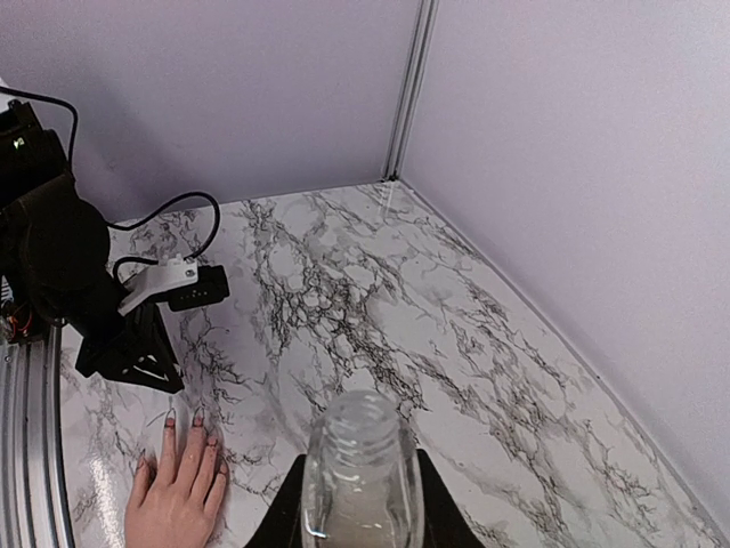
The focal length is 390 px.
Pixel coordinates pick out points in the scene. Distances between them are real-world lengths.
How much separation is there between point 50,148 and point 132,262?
0.364 meters

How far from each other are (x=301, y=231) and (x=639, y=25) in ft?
2.084

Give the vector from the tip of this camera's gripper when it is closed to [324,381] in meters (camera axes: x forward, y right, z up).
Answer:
(0.367, -0.038, -0.082)

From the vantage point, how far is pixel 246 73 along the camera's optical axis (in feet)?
2.086

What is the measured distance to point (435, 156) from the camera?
31.98 inches

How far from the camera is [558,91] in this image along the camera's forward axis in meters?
0.514

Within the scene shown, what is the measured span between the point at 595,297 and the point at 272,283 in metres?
0.498

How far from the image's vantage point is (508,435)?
17.00 inches

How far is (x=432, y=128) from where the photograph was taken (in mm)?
796

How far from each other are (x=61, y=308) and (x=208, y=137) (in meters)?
0.527

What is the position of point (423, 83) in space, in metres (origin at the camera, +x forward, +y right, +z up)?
(0.790, 0.151, 0.410)

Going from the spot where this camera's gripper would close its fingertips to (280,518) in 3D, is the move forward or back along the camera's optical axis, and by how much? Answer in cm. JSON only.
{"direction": "back", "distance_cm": 2.9}

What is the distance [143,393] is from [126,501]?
13.4 centimetres

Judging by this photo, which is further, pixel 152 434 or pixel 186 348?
pixel 186 348

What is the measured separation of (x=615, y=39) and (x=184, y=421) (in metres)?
0.743

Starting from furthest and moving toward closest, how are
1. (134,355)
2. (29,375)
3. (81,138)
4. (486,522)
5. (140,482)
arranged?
1. (81,138)
2. (29,375)
3. (486,522)
4. (140,482)
5. (134,355)

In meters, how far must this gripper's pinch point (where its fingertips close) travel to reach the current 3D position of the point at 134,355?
0.263

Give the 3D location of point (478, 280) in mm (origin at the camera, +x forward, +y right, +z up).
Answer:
(659, 213, -17)

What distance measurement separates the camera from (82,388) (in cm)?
38.2

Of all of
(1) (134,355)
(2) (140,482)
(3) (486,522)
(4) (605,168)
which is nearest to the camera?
(1) (134,355)

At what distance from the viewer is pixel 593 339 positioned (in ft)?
1.777

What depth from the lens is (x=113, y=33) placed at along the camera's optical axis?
1.538 ft

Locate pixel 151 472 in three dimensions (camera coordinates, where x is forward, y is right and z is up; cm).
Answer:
(32.8, -20.8, -20.5)

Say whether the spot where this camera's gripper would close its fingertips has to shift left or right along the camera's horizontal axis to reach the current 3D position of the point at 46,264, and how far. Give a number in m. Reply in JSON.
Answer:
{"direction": "left", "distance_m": 0.182}

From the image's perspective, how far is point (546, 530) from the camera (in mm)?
337

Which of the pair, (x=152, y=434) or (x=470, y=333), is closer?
(x=152, y=434)

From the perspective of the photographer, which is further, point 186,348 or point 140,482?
point 186,348
